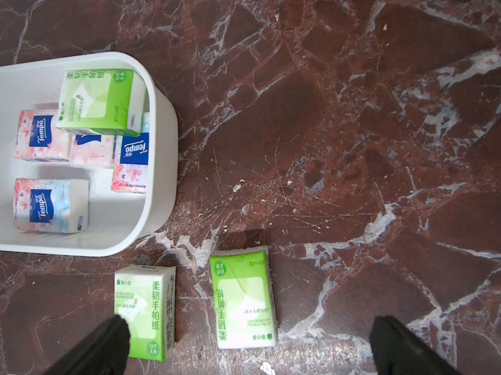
Q1. Measure the width of the green packet located at x=241, y=273 from the image. I need it in inches. Roughly is fine.
A1. 2

